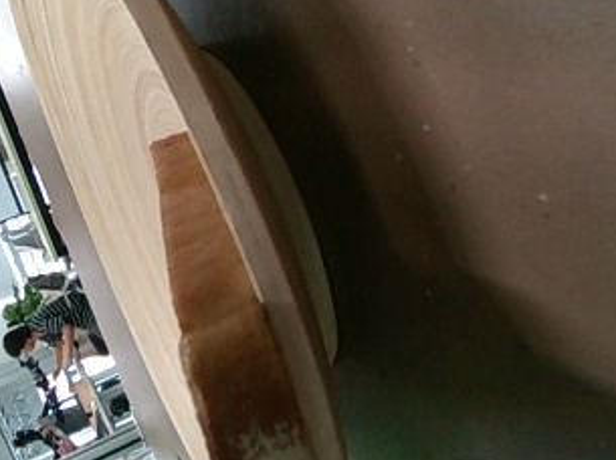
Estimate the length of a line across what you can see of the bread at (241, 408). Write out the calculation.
Real size ≈ 1.8 cm
Endpoints: (200, 421), (293, 393)
Size in pixels = sqrt((293 - 200)^2 + (421 - 393)^2) = 97 px
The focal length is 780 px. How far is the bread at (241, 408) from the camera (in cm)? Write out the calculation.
Distance = focal length * real size / size in pixels = 780 * 1.8 / 97 = 14.5 cm
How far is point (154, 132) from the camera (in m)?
0.328
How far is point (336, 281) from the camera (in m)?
0.245
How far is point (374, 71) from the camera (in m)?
0.175
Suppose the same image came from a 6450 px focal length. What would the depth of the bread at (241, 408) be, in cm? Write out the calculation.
Distance = focal length * real size / size in pixels = 6450 * 1.8 / 97 = 119.7 cm
